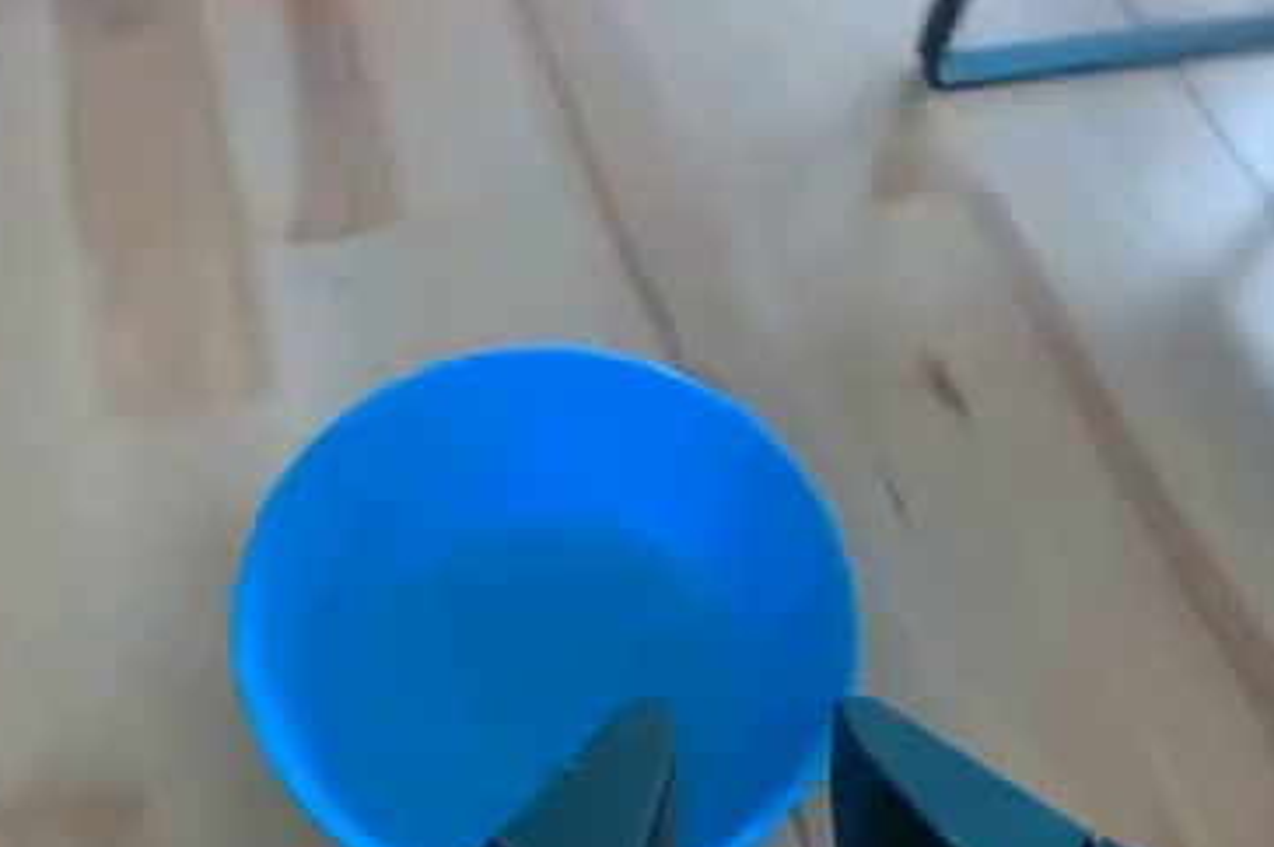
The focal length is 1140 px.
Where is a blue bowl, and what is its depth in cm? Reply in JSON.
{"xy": [540, 554], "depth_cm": 27.3}
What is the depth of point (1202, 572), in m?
0.298
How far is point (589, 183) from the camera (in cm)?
33.4
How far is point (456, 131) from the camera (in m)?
0.337
